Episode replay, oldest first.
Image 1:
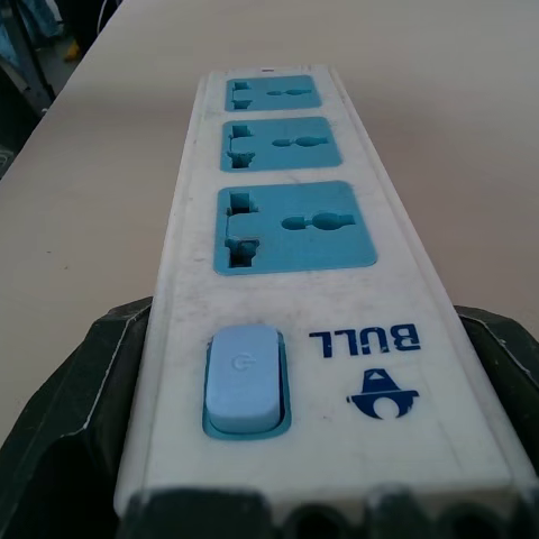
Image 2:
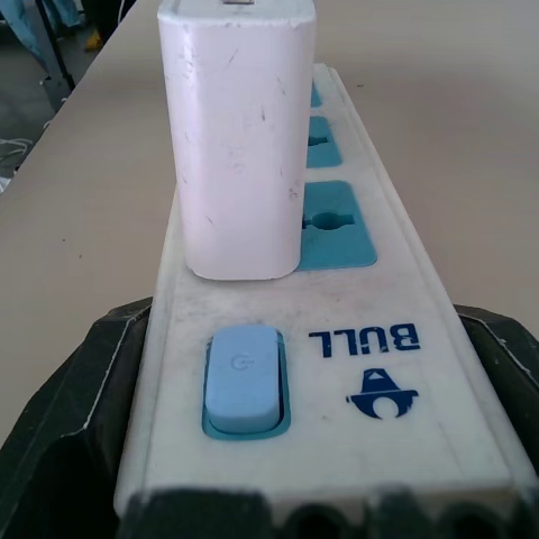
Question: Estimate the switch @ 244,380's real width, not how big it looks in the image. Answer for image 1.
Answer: 1 cm

